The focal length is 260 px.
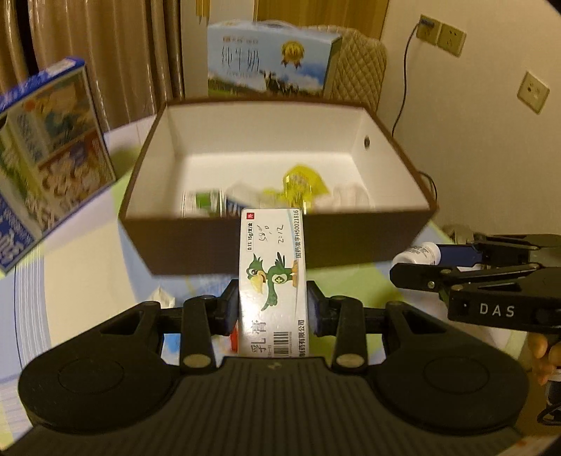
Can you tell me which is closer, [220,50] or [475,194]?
[220,50]

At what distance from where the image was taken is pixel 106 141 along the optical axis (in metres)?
0.485

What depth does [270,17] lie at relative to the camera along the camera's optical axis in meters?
0.557

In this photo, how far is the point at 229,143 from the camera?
1.501ft

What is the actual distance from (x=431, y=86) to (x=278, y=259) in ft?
2.897

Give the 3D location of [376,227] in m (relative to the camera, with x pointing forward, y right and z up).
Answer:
(0.276, 0.112, -0.003)

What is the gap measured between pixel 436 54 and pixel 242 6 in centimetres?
61.8

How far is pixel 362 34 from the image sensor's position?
2.274 ft

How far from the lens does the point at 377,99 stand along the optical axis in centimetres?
85.9

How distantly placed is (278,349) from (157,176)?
316mm

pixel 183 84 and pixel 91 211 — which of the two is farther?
pixel 183 84

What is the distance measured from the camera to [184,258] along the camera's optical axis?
0.283 metres

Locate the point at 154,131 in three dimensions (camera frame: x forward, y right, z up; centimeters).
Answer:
(32.7, -17.2, 13.3)

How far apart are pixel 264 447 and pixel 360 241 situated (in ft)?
0.928

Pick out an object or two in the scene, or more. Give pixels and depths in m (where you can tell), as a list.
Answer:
- blue picture carton [46,154]
- brown storage box [198,247]: 0.266 m
- green-and-white packet [201,206]: 0.348 m
- white ointment box [271,280]: 0.128 m
- milk carton [269,58]: 0.466 m
- yellow packet [301,184]: 0.409 m

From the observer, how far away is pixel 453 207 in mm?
777

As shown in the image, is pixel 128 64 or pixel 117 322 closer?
pixel 117 322

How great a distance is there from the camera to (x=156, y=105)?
4.271 ft
